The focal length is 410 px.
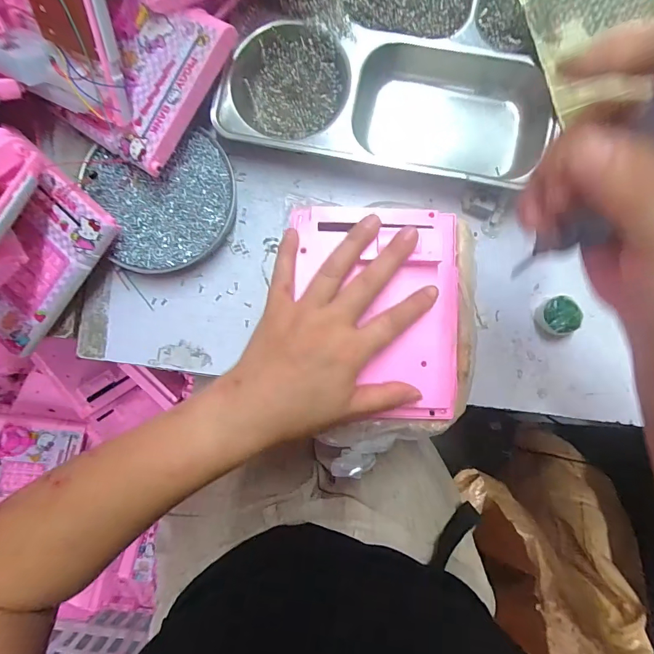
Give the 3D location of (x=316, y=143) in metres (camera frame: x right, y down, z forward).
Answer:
(-0.009, -0.155, 0.346)

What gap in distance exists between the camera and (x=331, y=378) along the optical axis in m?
0.26

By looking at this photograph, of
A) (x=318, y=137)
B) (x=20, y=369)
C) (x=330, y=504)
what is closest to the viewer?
(x=318, y=137)

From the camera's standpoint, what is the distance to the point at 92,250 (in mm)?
331

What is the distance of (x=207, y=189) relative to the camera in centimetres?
35.7

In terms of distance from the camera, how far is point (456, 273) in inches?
12.45

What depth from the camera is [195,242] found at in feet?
1.17

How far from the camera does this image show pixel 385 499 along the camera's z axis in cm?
42.5

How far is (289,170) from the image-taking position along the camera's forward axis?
0.37 metres

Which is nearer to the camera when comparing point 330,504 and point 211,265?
point 211,265

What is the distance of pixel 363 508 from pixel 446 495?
0.10 m

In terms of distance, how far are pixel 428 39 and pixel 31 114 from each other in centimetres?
34.8

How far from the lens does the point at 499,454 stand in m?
0.98

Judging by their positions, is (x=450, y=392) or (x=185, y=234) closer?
(x=450, y=392)

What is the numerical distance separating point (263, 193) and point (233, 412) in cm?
21.0

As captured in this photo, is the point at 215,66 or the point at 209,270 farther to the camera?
the point at 209,270

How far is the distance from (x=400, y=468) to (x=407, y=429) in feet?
0.44

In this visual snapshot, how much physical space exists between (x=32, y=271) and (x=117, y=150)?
123 millimetres

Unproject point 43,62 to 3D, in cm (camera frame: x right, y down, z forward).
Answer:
(-20.7, -19.3, 29.7)

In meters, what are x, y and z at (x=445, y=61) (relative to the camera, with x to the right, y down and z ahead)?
(0.102, -0.227, 0.350)

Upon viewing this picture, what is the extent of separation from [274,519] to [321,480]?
0.207ft

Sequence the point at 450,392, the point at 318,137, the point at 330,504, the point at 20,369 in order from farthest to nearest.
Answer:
1. the point at 20,369
2. the point at 330,504
3. the point at 318,137
4. the point at 450,392

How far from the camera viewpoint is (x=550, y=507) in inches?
29.94
